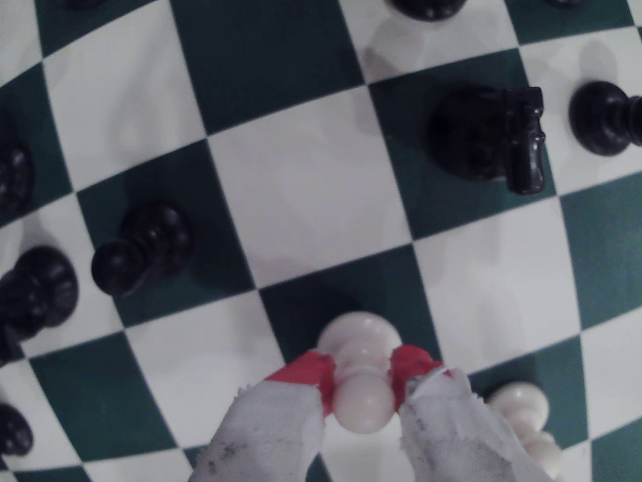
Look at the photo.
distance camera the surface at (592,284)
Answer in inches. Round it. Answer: 5 in
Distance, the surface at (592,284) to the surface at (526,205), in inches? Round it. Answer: 1 in
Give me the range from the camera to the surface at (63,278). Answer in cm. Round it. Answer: 12 cm
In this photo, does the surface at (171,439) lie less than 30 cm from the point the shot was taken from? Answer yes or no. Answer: Yes
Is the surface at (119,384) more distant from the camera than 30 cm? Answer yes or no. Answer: No
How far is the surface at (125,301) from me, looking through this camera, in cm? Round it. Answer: 13 cm
